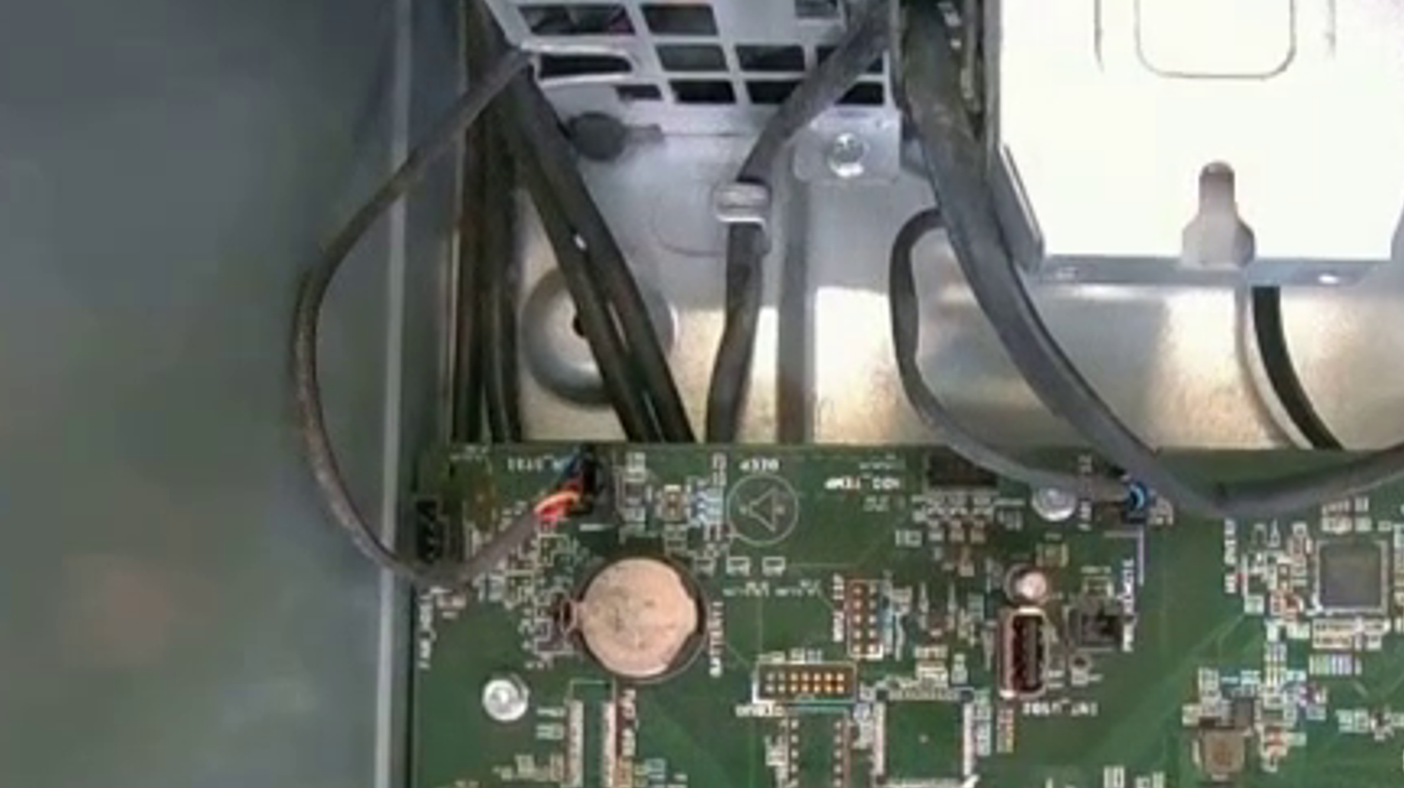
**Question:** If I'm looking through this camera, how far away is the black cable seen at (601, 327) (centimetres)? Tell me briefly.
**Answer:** Looking through the camera, the black cable seen at (601, 327) is about 23.3cm away.

